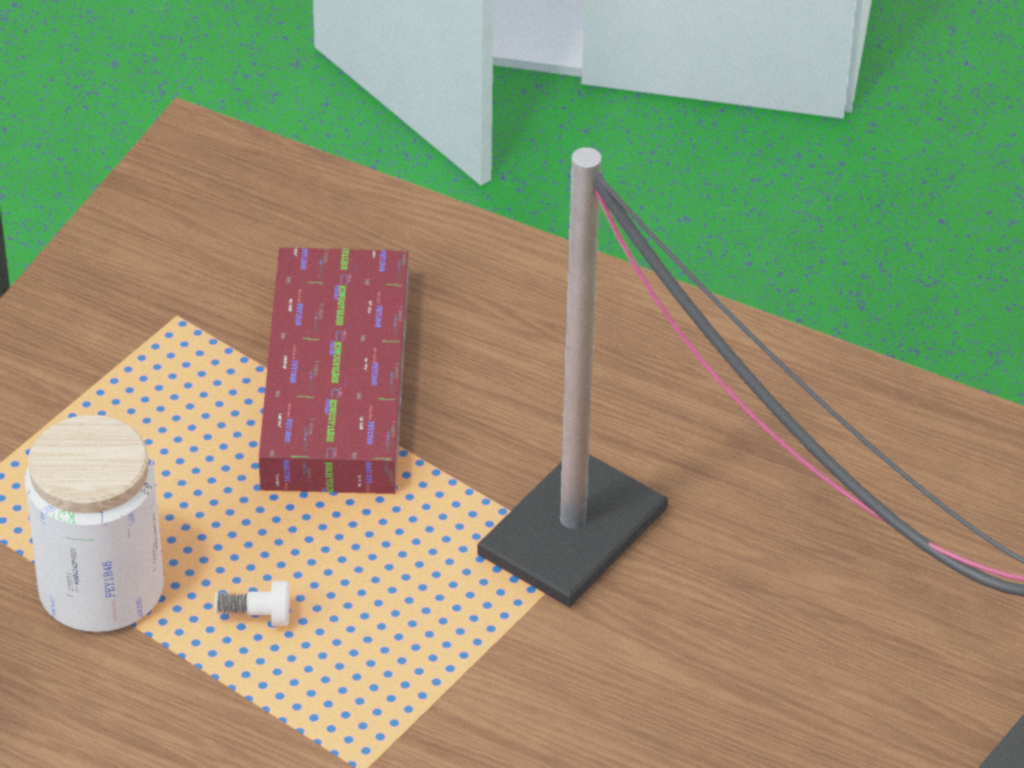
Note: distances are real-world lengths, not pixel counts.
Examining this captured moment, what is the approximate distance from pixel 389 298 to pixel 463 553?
0.225 m

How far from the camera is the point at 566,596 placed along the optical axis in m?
2.525

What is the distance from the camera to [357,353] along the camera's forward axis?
2651mm

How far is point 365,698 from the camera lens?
8.126 ft

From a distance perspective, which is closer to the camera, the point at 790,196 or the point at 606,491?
the point at 606,491

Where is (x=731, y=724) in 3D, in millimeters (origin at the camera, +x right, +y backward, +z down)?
(147, -2466, 227)

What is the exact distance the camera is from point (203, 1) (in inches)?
161.72

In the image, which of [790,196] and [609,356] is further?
[790,196]

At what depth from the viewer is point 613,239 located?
151.61 inches

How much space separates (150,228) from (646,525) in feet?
1.562

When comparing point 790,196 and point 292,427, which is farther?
point 790,196

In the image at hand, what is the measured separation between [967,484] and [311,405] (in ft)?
1.537

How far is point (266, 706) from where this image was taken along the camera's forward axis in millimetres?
2471

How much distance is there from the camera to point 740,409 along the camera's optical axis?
2.668 meters

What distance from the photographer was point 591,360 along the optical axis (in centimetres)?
245.1

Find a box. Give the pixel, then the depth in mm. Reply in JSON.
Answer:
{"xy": [335, 371], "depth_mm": 2638}

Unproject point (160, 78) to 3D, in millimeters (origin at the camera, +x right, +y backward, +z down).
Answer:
(-382, -4017, -332)

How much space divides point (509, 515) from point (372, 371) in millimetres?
155
